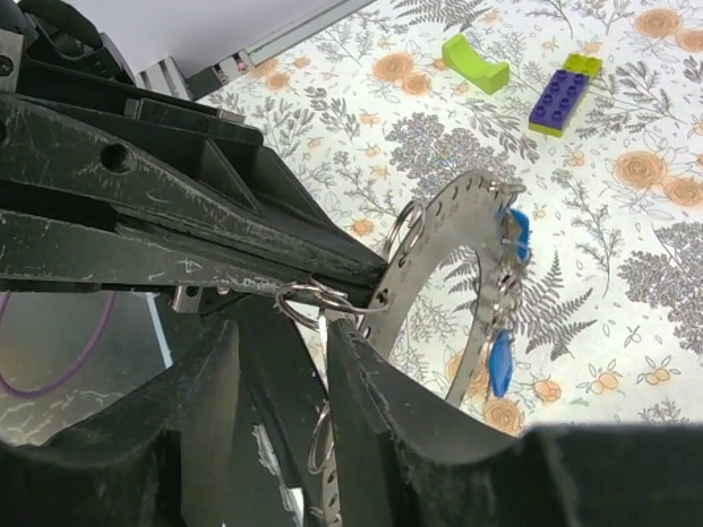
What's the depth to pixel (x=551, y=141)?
57.0 centimetres
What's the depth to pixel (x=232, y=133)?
20.2 centimetres
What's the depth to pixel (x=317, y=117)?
65.3 centimetres
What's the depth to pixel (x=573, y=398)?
45.5 centimetres
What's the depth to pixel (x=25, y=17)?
22.3 centimetres
